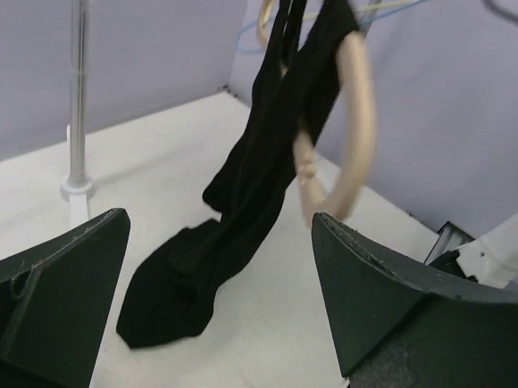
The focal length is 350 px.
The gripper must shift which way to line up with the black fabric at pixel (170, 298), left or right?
Left.
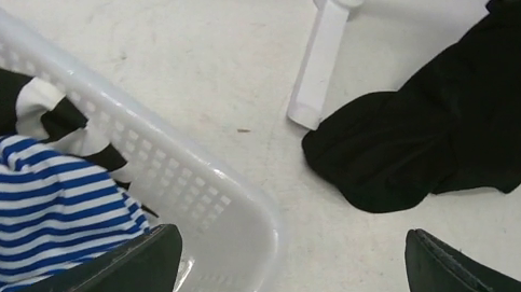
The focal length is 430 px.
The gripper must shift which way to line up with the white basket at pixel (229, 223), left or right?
Left.
